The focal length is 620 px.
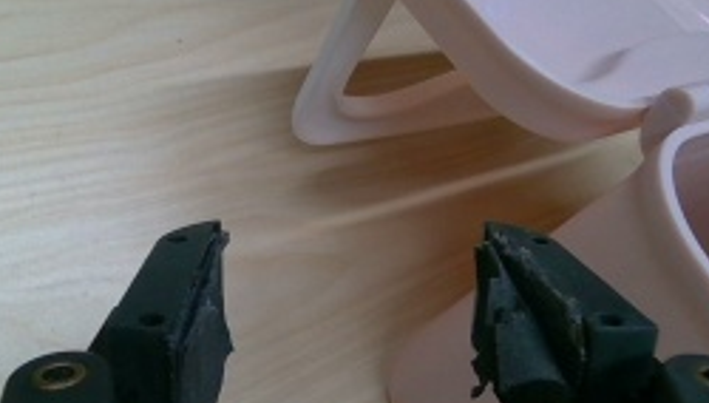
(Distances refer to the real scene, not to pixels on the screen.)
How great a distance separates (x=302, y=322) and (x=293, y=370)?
18 millimetres

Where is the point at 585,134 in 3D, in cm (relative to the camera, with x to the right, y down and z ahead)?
(5.4, -1.5, 15.1)

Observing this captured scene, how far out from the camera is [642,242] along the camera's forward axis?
0.415ft

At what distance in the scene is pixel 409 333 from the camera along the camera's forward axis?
0.774ft

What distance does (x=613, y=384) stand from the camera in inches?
2.99

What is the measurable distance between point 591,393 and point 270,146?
0.641 feet

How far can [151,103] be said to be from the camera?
0.787ft

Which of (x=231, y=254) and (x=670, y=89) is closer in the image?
(x=670, y=89)

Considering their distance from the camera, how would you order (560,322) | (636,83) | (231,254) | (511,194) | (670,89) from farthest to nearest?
(511,194) → (231,254) → (636,83) → (670,89) → (560,322)

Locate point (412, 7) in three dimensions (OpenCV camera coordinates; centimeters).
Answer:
(1.4, -4.9, 16.3)

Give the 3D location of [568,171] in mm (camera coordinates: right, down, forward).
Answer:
(111, -15, 335)

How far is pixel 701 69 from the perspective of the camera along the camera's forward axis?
0.630ft

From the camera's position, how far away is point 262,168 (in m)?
0.247

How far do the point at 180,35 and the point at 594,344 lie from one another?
0.770 ft

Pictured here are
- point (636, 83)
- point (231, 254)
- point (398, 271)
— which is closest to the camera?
point (636, 83)

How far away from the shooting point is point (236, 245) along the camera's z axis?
223 millimetres

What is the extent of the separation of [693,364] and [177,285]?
64 mm

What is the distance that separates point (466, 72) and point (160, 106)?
13.6cm

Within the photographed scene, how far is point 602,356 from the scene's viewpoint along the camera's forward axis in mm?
75

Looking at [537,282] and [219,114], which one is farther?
[219,114]

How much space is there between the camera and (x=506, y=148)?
1.054ft

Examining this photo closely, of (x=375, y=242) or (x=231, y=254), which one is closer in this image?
(x=231, y=254)

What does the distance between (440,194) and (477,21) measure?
14.4 cm
